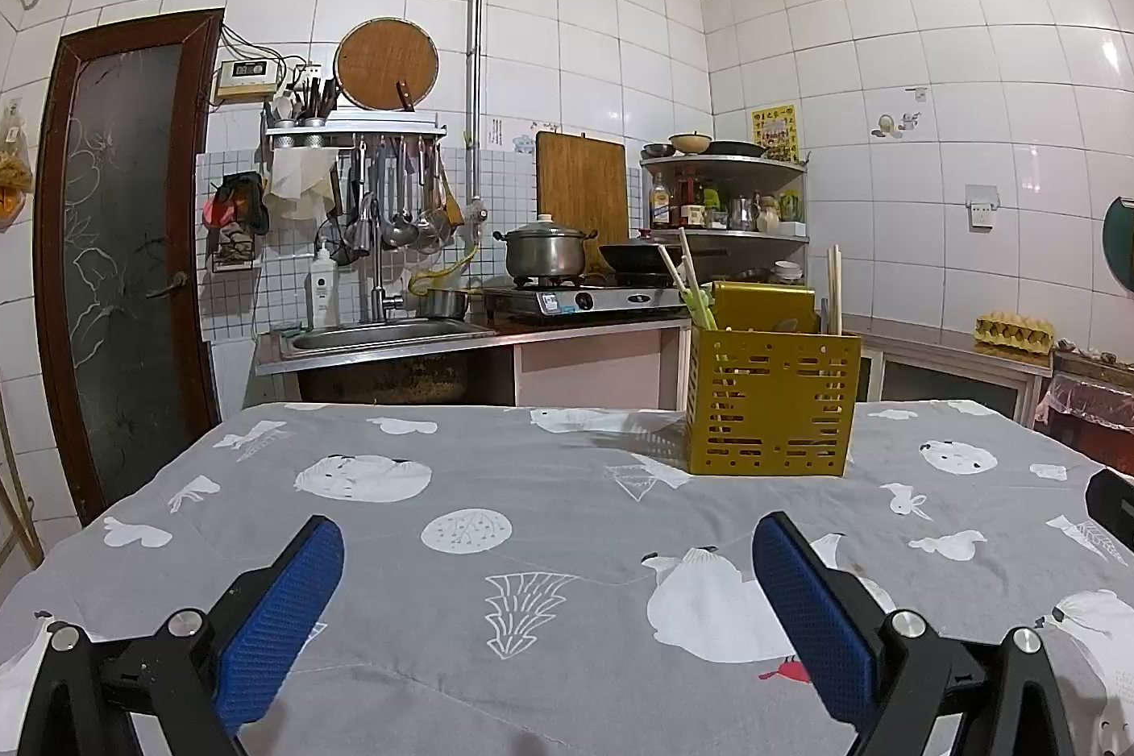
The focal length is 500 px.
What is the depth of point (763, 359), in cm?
39.2
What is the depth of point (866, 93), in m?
1.51
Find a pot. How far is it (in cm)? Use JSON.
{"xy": [546, 253], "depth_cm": 143.9}
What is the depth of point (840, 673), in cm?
6.0
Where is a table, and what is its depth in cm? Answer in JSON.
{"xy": [546, 673], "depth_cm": 20.4}
